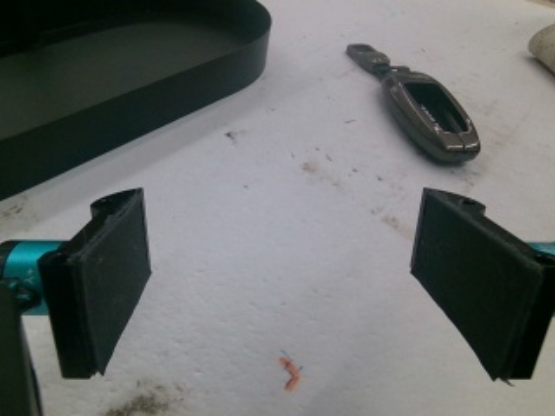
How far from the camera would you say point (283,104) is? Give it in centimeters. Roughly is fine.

Roughly 25 centimeters

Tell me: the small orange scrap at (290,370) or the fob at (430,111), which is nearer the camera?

The small orange scrap

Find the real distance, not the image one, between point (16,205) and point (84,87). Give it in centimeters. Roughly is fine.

Roughly 11 centimeters

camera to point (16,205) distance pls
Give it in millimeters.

Roughly 165 millimeters

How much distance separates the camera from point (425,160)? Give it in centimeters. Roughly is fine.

Roughly 23 centimeters

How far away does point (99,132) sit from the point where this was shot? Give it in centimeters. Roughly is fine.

Roughly 19 centimeters

